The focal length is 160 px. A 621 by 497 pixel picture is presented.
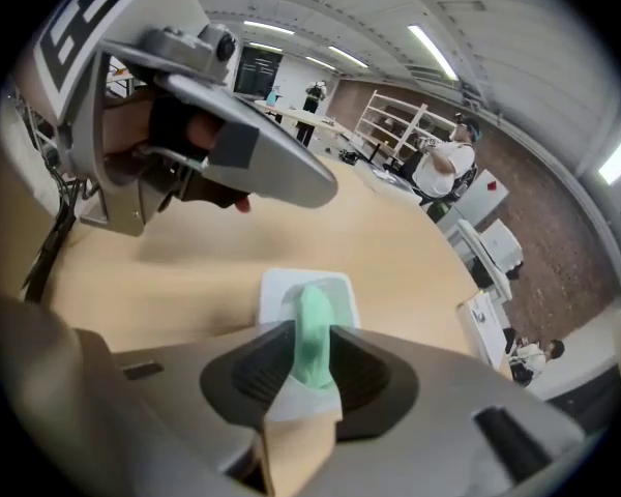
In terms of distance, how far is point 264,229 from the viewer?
23.2cm

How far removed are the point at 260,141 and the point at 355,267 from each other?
21.7 centimetres

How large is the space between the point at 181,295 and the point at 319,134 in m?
5.377

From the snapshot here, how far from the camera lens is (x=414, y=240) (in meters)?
0.385

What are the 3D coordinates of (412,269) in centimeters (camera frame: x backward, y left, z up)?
(-30.2, -22.0, -4.7)

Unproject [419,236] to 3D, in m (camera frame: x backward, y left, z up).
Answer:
(-0.415, -0.330, 0.035)

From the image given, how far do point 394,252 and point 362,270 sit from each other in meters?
0.121

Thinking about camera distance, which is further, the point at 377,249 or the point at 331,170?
the point at 331,170

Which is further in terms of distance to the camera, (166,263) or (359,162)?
(359,162)

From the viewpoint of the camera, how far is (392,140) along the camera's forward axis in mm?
3282

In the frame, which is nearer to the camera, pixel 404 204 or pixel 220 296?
pixel 220 296

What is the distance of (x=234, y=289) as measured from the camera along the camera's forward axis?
165 millimetres

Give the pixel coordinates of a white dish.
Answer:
(276,290)

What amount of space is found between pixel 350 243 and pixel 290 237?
0.112m

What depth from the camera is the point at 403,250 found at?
13.17 inches

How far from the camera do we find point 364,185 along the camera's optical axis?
19.11 inches

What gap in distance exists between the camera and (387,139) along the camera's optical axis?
3.452m

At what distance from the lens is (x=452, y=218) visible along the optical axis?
2101 millimetres
